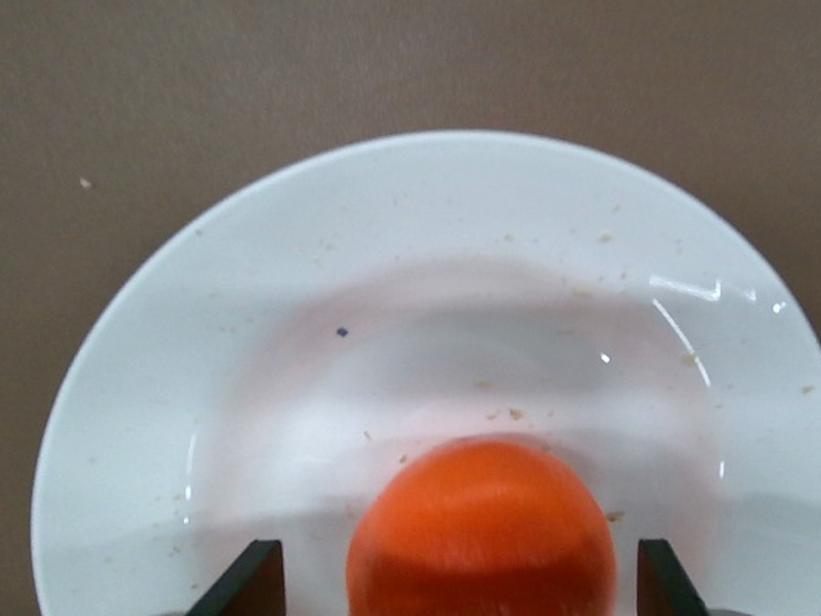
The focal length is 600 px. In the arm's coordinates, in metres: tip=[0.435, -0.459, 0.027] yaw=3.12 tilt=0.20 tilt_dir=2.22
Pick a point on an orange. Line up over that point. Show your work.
Orange: at (484, 568)
Where the gripper would land: (462, 551)
Offset right in the image ≈ 0.004 m
Offset up in the image ≈ 0.011 m, after correcting for the viewing angle (in raw pixels, the point is below the landing spot)
Image right, in the arm's axes = (cos(yaw), sin(yaw)) = (cos(3.12), sin(3.12)) = (-1.000, 0.022)
Image up, in the arm's axes = (-sin(yaw), cos(yaw)) = (-0.022, -1.000)
Move = offset right · image right + offset up · image up = 0.004 · (-1.000, 0.022) + 0.011 · (-0.022, -1.000) = (-0.004, -0.011) m
Target = tip + move = (0.435, -0.459) + (-0.004, -0.011) = (0.431, -0.470) m
Distance to move = √((-0.004)² + (-0.011)²) = 0.012 m
Lined up to begin with (within 0.02 m)? 0.012 < 0.02, so yes
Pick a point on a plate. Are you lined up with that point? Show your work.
Plate: at (435, 257)
Where the gripper would land: (462, 551)
Offset right in the image ≈ -0.004 m
Offset up in the image ≈ 0.078 m
Image right, in the arm's axes = (cos(yaw), sin(yaw)) = (cos(3.12), sin(3.12)) = (-1.000, 0.022)
Image up, in the arm's axes = (-sin(yaw), cos(yaw)) = (-0.022, -1.000)
Move = offset right · image right + offset up · image up = -0.004 · (-1.000, 0.022) + 0.078 · (-0.022, -1.000) = (0.002, -0.078) m
Target = tip + move = (0.435, -0.459) + (0.002, -0.078) = (0.437, -0.537) m
Distance to move = √(0.002² + (-0.078)²) = 0.078 m
Lined up (within 0.02 m)? 0.078 ≥ 0.02, so no
